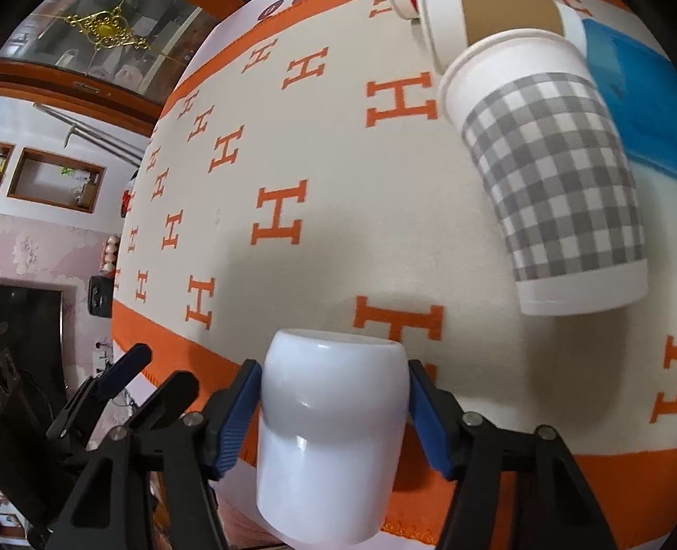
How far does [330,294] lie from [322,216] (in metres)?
0.047

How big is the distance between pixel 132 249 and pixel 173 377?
360 millimetres

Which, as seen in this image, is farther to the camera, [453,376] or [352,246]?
[352,246]

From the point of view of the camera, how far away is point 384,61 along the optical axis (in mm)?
152

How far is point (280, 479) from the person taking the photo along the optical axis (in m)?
0.078

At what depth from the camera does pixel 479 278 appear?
11.0 cm

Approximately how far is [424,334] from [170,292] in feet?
0.824

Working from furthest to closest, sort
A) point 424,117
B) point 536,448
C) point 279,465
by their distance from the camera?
point 424,117, point 279,465, point 536,448

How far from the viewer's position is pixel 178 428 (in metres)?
0.066

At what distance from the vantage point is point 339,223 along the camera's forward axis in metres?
0.152

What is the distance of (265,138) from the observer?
0.200 metres

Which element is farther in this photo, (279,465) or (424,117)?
(424,117)

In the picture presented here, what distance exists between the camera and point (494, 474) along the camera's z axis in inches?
1.86

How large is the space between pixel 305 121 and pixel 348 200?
82mm

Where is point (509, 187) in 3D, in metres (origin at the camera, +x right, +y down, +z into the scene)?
(0.050, -0.027, 0.067)

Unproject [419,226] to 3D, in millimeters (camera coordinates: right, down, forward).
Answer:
(39, -24, 128)

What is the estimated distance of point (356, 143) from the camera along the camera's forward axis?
0.505 feet

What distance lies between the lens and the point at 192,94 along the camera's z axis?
337 mm

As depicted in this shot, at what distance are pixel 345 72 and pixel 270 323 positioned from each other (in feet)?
0.630

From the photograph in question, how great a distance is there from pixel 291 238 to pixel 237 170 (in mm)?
98

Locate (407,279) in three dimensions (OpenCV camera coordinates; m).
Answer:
(0.033, 0.002, 0.128)

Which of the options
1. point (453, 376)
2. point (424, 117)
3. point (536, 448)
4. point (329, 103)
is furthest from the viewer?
point (329, 103)

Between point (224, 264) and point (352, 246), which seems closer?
point (352, 246)
